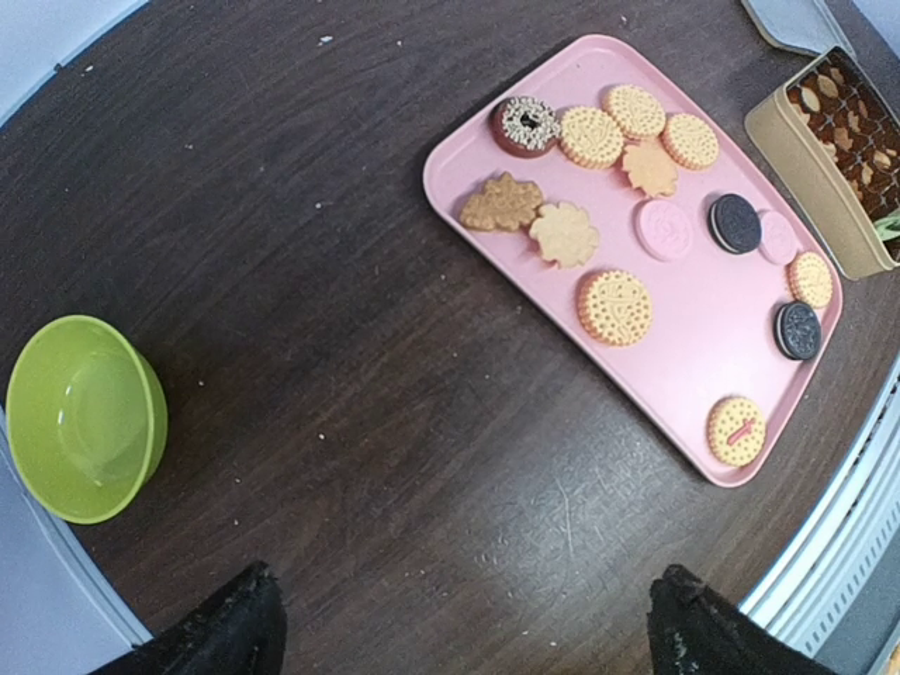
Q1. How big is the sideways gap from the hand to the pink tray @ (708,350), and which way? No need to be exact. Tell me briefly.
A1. 7 inches right to line up with the pink tray.

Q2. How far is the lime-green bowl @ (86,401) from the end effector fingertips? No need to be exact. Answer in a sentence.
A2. Distance is 11 inches.

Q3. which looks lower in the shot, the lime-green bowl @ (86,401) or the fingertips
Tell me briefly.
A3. In the shot, the fingertips appear lower than the lime-green bowl @ (86,401).

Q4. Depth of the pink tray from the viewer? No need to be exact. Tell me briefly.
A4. Approximately 12 inches.

